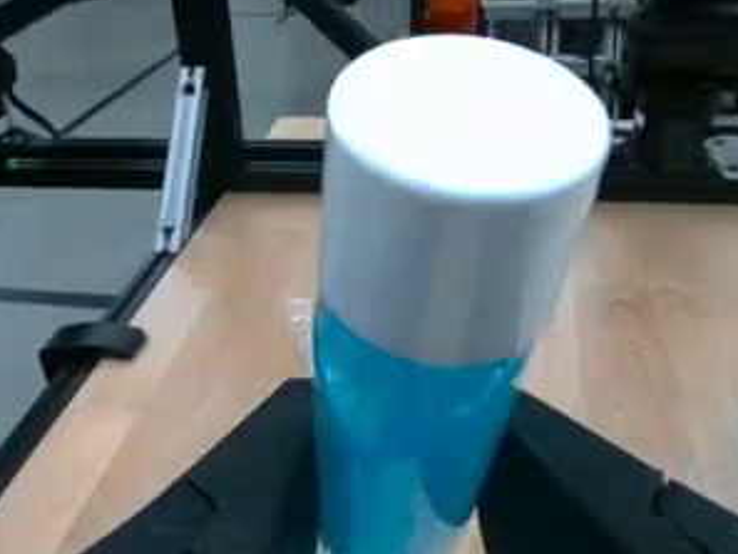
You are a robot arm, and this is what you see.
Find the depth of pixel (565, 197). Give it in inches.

2.3

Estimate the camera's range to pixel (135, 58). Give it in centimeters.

357.7

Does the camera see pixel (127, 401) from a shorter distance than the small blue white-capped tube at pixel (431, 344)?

no

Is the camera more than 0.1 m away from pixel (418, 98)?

no

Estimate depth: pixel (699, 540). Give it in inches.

2.6

